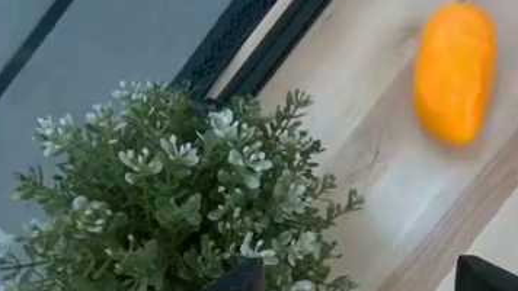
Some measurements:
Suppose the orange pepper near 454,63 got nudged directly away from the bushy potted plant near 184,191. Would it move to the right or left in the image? right
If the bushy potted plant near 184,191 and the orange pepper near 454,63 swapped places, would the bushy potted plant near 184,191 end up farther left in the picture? no
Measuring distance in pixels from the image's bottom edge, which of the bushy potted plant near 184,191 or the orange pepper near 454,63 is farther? the orange pepper
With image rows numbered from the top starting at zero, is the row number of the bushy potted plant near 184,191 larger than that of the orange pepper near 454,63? yes
